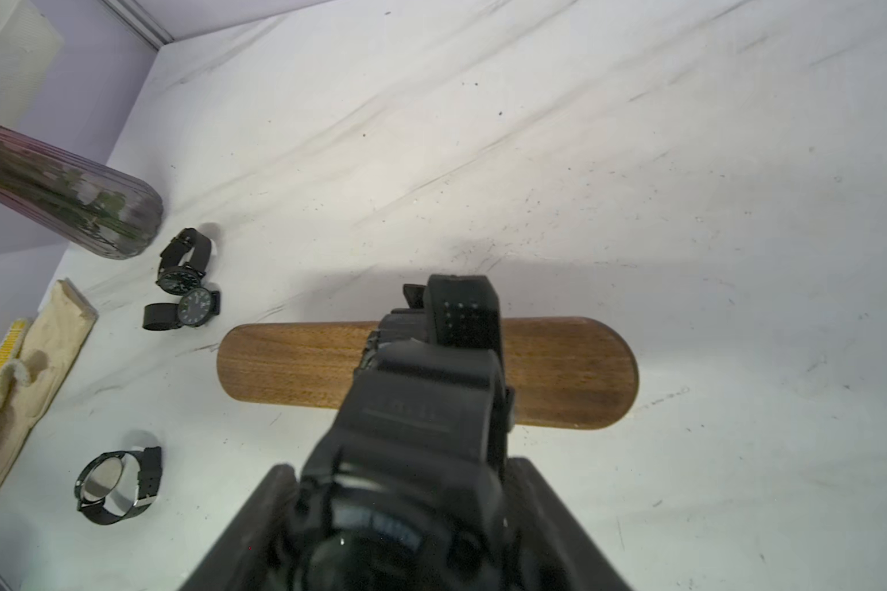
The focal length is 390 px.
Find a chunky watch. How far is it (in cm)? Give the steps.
Pixel: (100, 476)
Edges: (74, 492), (159, 482)
Apparent span = sqrt((159 - 74)^2 + (492 - 482)^2) = 86 px
Physical span ≈ 7.5 cm
Depth = focal length * physical span / apparent span = 390 * 7.5 / 86 = 34.0 cm
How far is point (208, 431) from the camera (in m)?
0.36
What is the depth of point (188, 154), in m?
0.53
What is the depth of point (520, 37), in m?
0.36
